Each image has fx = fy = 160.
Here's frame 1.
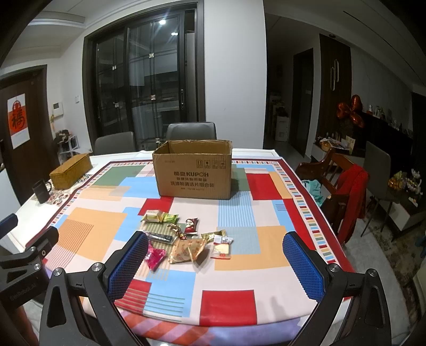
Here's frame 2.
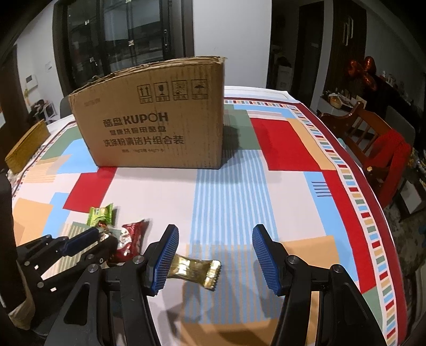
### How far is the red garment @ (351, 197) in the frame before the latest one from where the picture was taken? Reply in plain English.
Looks like 0.543 m.

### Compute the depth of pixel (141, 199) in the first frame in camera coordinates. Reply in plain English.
Pixel (141, 199) in the first frame sits about 0.511 m away.

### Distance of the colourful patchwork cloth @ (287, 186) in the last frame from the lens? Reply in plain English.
Roughly 0.219 m from the viewpoint.

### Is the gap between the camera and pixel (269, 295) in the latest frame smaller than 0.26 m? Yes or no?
yes

